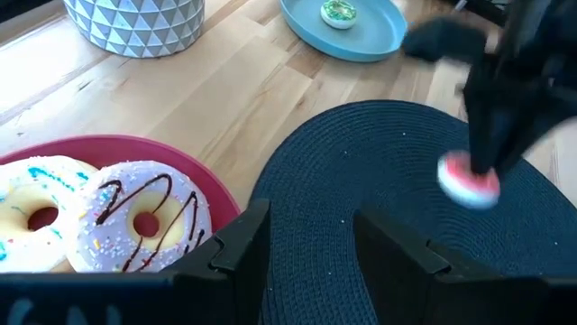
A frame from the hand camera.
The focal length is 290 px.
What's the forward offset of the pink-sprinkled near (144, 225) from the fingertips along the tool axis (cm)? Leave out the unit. 6.4
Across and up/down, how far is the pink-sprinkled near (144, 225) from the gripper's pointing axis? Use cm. left 10.3 and down 4.3
